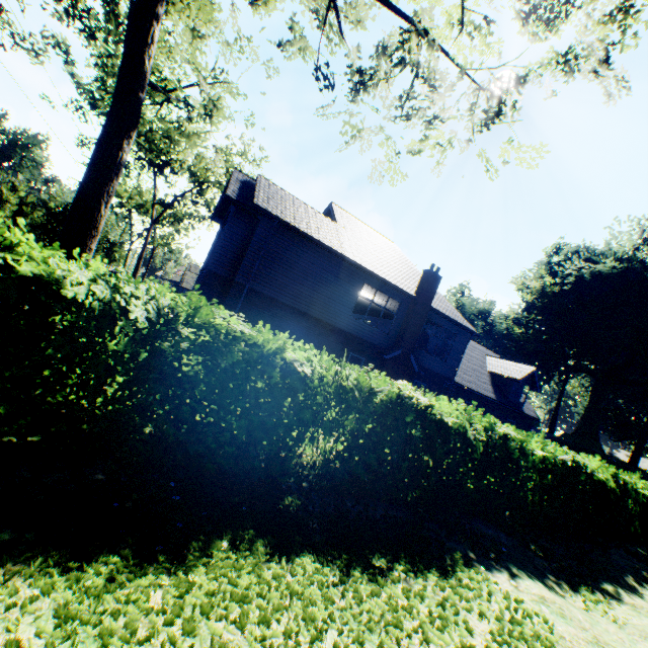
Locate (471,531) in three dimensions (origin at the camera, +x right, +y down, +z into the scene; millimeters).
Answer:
(3156, 4436, 6941)

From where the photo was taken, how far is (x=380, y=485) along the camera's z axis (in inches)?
253

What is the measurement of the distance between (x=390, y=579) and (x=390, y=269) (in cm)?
1662

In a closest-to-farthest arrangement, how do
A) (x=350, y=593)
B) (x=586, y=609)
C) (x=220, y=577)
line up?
(x=220, y=577), (x=350, y=593), (x=586, y=609)

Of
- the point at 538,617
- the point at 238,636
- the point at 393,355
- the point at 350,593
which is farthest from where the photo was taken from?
the point at 393,355

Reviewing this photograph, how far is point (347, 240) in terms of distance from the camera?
717 inches

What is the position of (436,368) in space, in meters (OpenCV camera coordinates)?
(7.13, 2.78, 20.45)

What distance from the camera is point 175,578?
2.96m

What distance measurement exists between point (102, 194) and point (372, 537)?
7134 millimetres

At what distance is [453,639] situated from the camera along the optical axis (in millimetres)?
3648

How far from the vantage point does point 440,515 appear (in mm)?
7078

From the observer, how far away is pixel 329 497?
5.94m

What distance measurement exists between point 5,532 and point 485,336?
71265 mm

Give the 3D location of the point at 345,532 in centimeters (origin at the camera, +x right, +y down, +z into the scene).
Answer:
(33, 314, 489)

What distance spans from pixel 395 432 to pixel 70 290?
554 centimetres

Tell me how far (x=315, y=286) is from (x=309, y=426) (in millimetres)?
10717

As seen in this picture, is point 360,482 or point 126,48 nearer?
point 126,48

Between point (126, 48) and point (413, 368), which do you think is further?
point (413, 368)

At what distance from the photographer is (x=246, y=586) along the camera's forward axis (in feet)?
10.6

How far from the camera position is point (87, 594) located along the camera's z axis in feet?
8.54

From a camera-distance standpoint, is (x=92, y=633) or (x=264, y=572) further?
(x=264, y=572)

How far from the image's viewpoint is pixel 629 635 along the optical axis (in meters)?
5.89

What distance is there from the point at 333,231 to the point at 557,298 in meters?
39.3
